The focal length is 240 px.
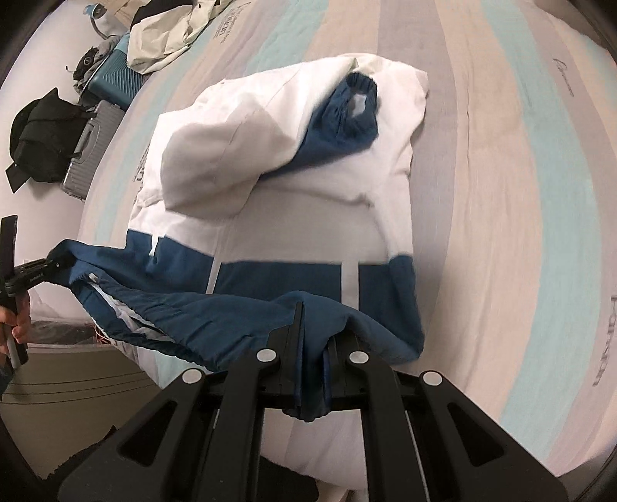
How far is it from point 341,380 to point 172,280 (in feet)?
1.055

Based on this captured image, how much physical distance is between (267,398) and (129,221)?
0.499 metres

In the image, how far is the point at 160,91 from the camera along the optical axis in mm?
541

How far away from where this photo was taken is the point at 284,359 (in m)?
0.077

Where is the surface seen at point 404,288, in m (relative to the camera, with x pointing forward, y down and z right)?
(0.226, 0.035, 0.090)

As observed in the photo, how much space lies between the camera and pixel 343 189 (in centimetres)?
27.4

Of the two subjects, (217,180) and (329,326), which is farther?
(217,180)

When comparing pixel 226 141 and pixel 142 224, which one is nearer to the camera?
pixel 226 141

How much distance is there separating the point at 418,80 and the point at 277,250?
32.9 centimetres

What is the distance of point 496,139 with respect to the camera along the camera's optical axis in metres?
0.226

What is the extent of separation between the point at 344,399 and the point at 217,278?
278 mm

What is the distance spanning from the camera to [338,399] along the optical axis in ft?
0.203

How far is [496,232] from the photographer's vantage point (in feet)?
0.737

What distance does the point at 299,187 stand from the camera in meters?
0.285

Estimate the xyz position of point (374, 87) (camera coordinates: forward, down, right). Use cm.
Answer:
(24.0, -21.1, 7.5)

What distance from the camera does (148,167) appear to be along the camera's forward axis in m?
0.353

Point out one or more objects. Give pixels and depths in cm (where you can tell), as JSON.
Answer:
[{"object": "black bag", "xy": [42, 139]}, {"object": "jacket", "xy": [309, 216], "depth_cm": 28.0}, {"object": "blue cuff", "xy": [351, 112], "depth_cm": 24.7}, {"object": "pale garment", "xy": [170, 34]}, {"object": "teal suitcase", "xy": [115, 82]}, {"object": "grey suitcase", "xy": [92, 151]}]
